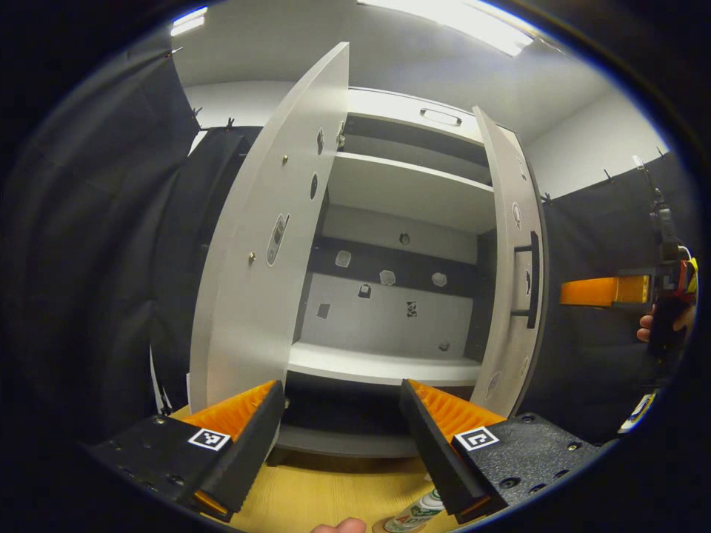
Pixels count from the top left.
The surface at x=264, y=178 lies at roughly 140 millimeters from the camera.
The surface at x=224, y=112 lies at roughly 1036 millimeters from the camera.
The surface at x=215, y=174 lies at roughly 817 millimeters from the camera.
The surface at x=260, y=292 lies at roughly 177 millimeters from the camera.
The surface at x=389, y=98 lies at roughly 479 millimeters from the camera.
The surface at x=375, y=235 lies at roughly 660 millimeters from the camera.
